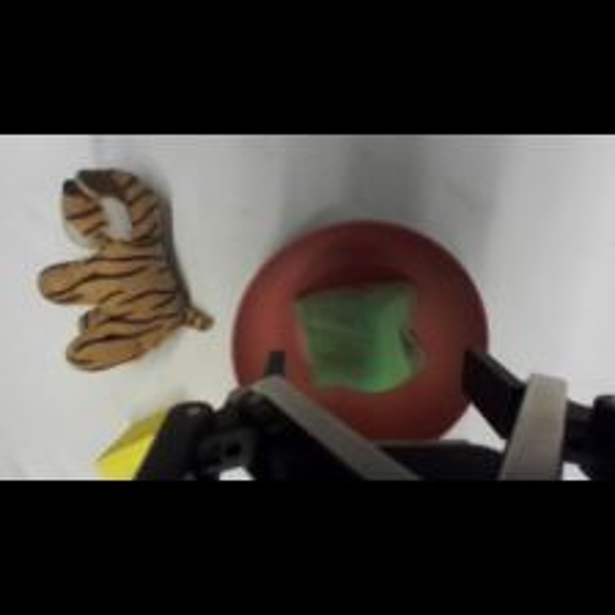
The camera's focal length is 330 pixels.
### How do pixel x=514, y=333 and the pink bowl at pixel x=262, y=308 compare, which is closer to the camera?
The pink bowl at pixel x=262, y=308

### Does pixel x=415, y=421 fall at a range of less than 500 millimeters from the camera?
Yes

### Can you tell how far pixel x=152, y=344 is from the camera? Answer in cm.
23.9 centimeters

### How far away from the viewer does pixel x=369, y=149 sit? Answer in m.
0.253 meters

